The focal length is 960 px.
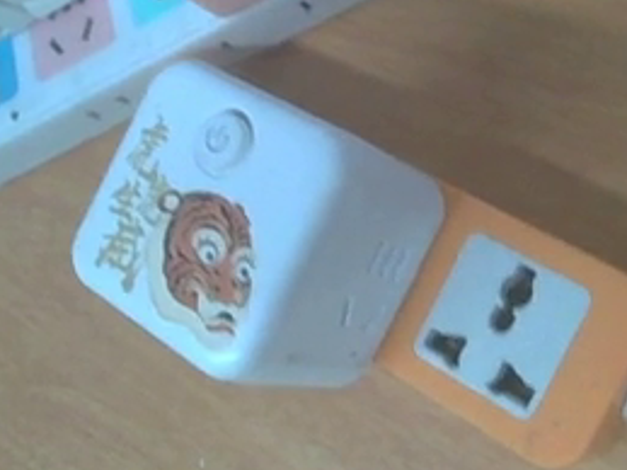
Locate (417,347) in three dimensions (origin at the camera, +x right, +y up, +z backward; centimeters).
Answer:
(2.5, -2.7, -23.5)

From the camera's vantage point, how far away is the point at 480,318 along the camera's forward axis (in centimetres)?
22.9

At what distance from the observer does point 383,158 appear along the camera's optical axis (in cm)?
20.4

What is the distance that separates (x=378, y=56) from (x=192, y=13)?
58mm

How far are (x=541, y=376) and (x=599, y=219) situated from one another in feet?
0.170

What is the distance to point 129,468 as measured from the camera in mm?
308

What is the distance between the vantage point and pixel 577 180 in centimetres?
25.3

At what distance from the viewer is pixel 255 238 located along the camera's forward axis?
191mm

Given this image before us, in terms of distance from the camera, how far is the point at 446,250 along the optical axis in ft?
0.769

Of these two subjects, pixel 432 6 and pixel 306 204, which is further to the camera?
pixel 432 6

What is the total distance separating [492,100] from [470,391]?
8.6 centimetres

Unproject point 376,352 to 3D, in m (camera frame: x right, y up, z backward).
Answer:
(0.015, -0.028, -0.233)

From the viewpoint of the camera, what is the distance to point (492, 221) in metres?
0.231

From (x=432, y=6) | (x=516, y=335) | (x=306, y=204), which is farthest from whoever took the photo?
(x=432, y=6)

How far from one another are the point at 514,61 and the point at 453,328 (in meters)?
0.082

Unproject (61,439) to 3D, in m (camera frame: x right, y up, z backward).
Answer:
(-0.084, -0.068, -0.323)

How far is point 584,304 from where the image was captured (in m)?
0.218

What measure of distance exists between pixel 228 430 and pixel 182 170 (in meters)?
0.116

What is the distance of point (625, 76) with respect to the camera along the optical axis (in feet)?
0.823

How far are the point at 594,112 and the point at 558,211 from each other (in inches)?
1.12

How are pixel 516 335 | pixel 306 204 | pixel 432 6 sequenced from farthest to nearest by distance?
pixel 432 6 > pixel 516 335 > pixel 306 204
